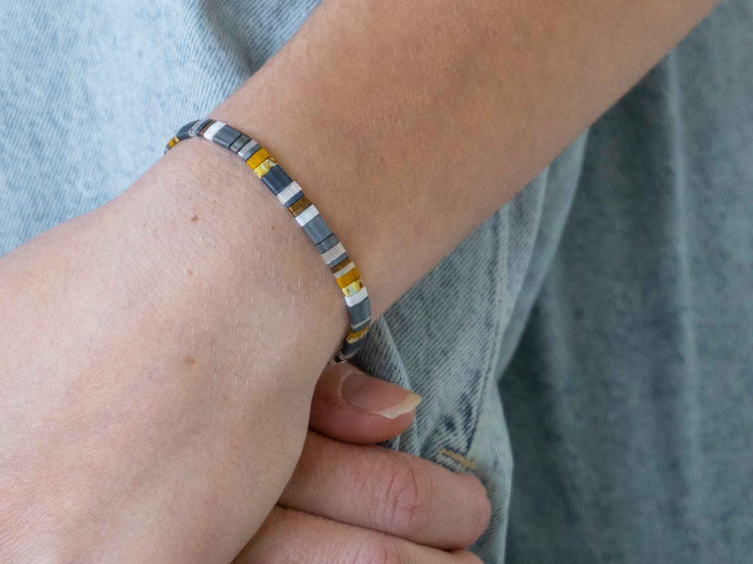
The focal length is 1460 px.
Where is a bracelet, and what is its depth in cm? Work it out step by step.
Location: (301, 217)
Opposite edges: (211, 117), (370, 322)
Size in the image = √((370 − 211)² + (322 − 117)²) = 259 px
True size ≈ 5.6 cm
Distance = focal length × true size ÷ size in the image = 1460 × 5.6 ÷ 259 = 31.6 cm
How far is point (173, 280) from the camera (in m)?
0.311
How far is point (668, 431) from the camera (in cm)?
45.1
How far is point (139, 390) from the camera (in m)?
0.307
